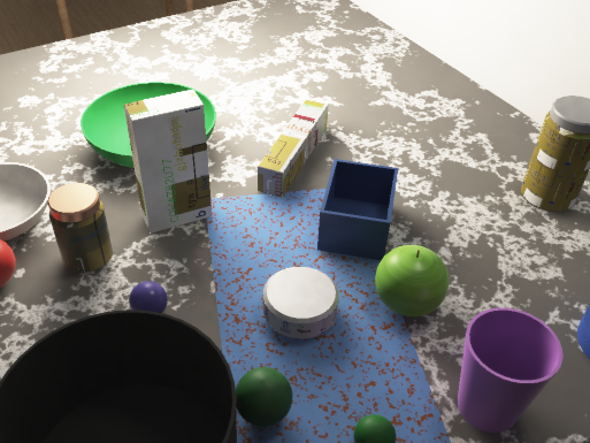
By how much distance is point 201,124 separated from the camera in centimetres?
77.1

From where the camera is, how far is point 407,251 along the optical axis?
72.5cm

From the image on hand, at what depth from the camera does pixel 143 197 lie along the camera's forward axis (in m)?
0.811

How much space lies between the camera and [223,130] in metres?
1.022

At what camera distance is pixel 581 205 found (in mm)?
912

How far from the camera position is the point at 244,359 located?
0.699 metres

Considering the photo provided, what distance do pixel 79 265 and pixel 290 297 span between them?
258 mm

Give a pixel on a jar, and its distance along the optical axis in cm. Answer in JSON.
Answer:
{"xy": [564, 152], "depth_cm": 83.2}

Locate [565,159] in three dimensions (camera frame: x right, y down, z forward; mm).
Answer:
(341, -78, 837)

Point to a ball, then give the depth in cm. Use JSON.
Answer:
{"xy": [148, 297], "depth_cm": 71.0}

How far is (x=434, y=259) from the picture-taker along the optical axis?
719 mm

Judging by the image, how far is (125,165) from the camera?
89.8 centimetres

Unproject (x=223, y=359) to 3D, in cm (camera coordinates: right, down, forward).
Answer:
(-6.2, 11.9, 55.9)

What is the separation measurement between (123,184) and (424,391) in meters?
0.501

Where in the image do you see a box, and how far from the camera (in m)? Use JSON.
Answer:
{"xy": [170, 159], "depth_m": 0.782}
